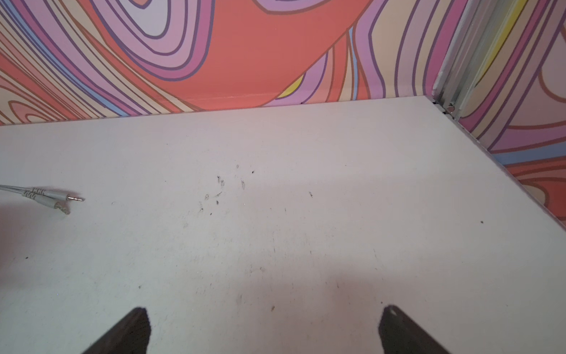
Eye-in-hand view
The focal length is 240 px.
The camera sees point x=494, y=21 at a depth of 35cm.
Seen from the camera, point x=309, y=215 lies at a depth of 23cm.
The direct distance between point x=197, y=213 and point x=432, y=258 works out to 21cm.
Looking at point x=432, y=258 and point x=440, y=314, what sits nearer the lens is point x=440, y=314.
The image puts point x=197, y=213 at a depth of 24cm.
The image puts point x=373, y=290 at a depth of 18cm.
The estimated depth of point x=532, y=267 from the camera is 20cm.
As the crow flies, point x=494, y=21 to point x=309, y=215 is 36cm.
